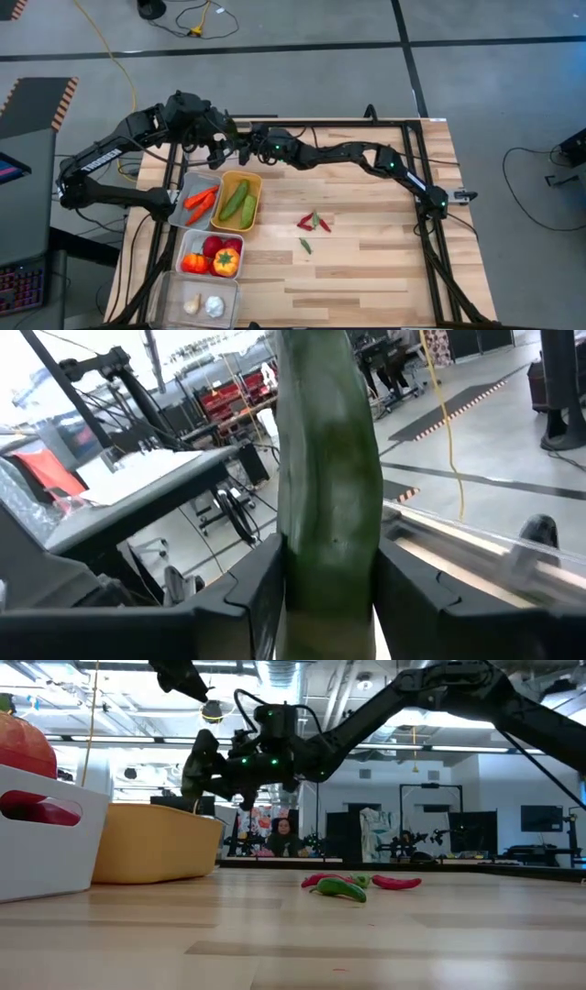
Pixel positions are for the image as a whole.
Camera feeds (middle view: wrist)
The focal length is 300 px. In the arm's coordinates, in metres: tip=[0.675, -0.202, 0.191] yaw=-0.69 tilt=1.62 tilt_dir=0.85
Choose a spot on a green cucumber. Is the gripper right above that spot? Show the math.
Green cucumber: at (327, 468)
Where the gripper would land: (327, 547)
Error right in the image ≈ 0.011 m
Error up in the image ≈ -0.012 m (measured parallel to the ground, though from here the point appears above the landing spot)
Image right, in the arm's axes = (cos(yaw), sin(yaw)) = (cos(-0.69), sin(-0.69)) = (0.771, -0.637)
Image up, in the arm's axes = (-sin(yaw), cos(yaw)) = (0.637, 0.771)
Move = error right × image right + error up × image up = 0.011 × (0.771, -0.637) + (-0.012) × (0.637, 0.771) = (0.001, -0.016) m
New position = tip + move = (0.675, -0.202) + (0.001, -0.016) = (0.676, -0.218) m
Distance to move = √(0.001² + (-0.016)²) = 0.016 m
Lined up (within 0.02 m)? 0.016 < 0.02, so yes
